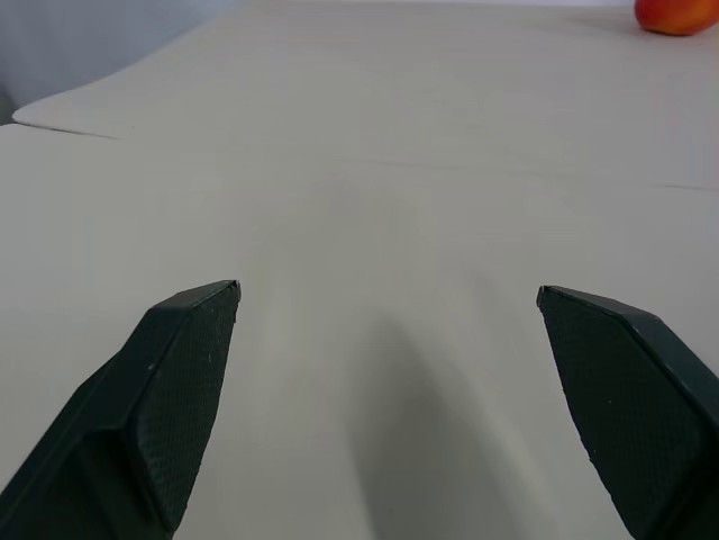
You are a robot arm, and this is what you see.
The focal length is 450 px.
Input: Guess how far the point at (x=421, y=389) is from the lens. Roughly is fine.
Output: 0.13 m
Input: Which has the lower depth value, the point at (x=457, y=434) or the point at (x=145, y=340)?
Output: the point at (x=145, y=340)
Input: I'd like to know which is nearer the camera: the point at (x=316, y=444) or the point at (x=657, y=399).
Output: the point at (x=657, y=399)
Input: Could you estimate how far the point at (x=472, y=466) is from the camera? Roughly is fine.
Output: 0.11 m
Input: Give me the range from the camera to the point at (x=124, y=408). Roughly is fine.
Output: 0.06 m
